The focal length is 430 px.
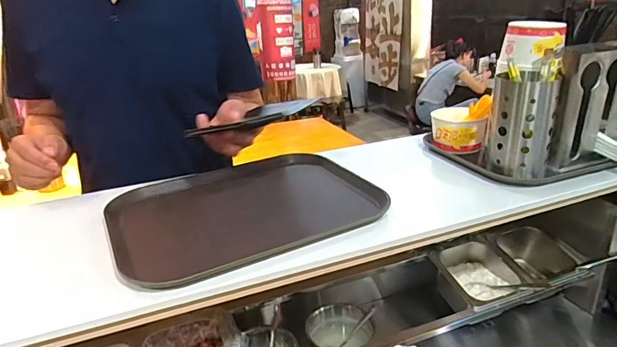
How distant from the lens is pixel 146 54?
2.770 ft

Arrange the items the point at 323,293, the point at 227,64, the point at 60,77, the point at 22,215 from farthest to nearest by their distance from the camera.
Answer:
1. the point at 323,293
2. the point at 227,64
3. the point at 60,77
4. the point at 22,215

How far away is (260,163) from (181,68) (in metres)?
0.256

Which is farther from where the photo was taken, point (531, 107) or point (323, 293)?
point (323, 293)

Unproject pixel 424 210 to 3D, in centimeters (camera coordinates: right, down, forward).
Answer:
(22.6, 7.2, 83.7)

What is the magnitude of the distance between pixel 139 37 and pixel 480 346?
1021mm

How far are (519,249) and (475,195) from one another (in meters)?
0.475

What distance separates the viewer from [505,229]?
1145 millimetres

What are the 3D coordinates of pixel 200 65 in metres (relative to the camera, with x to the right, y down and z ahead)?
(-0.225, -0.225, 0.896)

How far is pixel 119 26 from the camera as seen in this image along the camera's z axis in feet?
2.747

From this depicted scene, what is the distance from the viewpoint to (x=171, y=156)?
859 mm

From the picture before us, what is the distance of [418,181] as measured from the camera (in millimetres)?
854

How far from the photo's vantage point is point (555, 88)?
0.690m

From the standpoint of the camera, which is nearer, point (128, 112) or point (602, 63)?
point (602, 63)

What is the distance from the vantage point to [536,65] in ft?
2.518

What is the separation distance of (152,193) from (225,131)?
197 mm

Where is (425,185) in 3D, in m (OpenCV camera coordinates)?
(0.229, 0.023, 0.838)

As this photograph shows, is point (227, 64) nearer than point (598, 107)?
No

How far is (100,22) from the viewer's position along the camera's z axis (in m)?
0.837

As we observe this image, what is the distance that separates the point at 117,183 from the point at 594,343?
112.4cm

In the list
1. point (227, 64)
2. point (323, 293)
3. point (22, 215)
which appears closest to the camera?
point (22, 215)

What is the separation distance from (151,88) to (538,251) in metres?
0.993

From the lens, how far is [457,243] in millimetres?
1062
